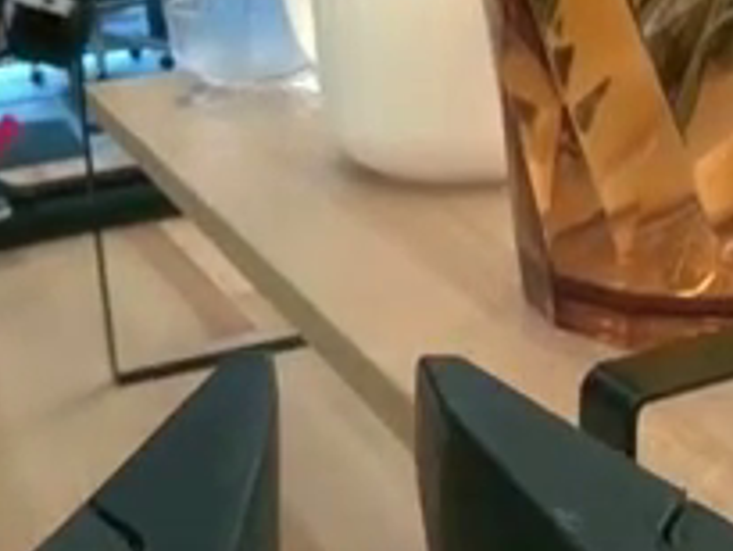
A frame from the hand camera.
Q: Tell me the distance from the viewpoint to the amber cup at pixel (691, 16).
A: 8 in
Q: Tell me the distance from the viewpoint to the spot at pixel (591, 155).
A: 9 in
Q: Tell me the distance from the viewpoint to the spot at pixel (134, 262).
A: 28 in
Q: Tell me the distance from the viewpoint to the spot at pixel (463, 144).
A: 13 in
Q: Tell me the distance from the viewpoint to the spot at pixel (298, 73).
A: 17 in
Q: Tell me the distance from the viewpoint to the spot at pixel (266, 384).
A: 4 in
